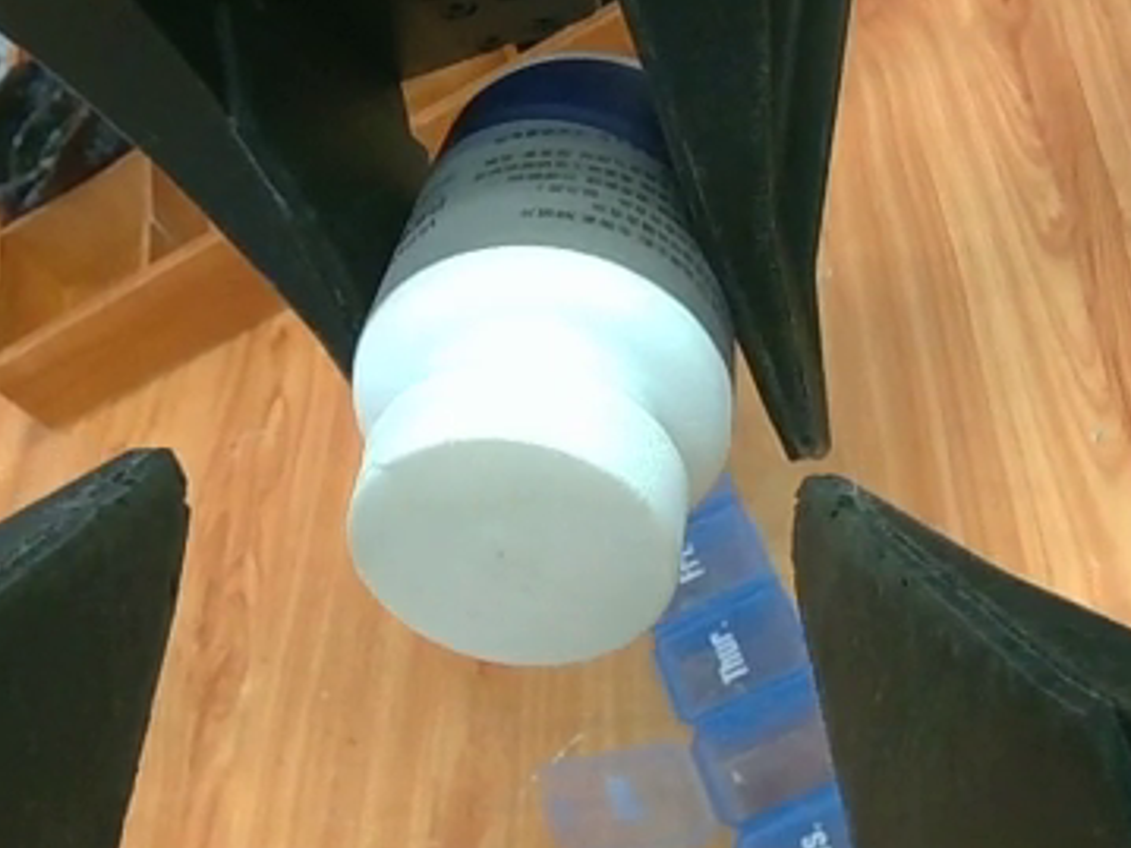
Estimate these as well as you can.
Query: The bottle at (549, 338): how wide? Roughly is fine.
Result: 5 cm.
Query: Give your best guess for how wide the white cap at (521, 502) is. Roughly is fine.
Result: 4 cm.
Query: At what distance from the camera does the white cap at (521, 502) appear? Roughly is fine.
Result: 14 cm.
